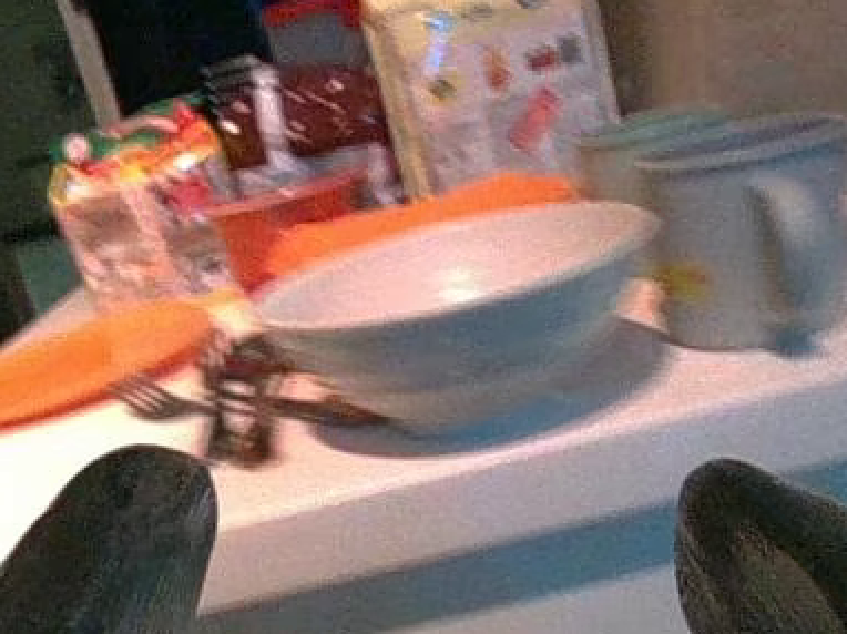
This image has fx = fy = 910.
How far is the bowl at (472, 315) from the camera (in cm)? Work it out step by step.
True span ≈ 12.1 cm
Endpoints: (315, 373), (634, 257)
Span in pixels = √((634 − 315)² + (373 − 257)²) = 339 px
Distance = focal length × true span / span in pixels = 910 × 12.1 / 339 = 32.5 cm
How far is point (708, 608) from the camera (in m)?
0.10
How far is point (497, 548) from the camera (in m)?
0.36
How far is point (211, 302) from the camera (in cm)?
73.9
